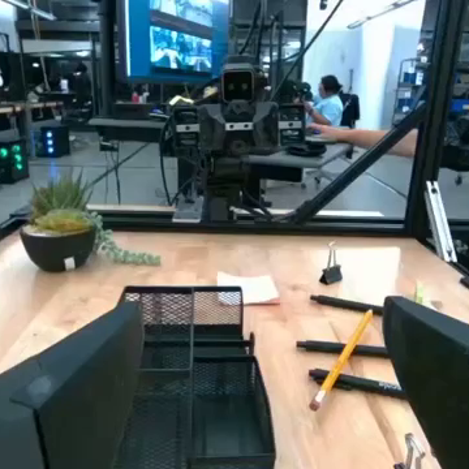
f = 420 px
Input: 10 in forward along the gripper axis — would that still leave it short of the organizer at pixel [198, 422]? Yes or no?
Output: No.
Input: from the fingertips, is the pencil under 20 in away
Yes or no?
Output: Yes.
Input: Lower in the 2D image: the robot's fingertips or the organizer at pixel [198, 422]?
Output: The organizer at pixel [198, 422].
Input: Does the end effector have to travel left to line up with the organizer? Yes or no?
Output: Yes.
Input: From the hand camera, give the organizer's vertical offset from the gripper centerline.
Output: Down: 7.4 in.
